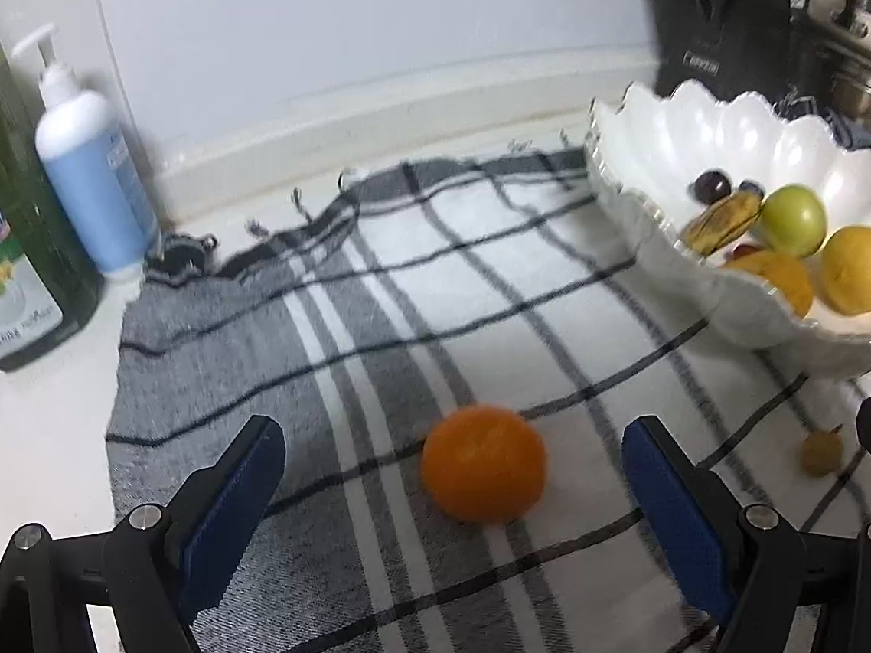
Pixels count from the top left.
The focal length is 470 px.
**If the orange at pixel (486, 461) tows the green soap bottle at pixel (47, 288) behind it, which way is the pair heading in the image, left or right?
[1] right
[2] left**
[1] right

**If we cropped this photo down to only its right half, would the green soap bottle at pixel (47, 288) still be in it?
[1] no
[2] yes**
[1] no

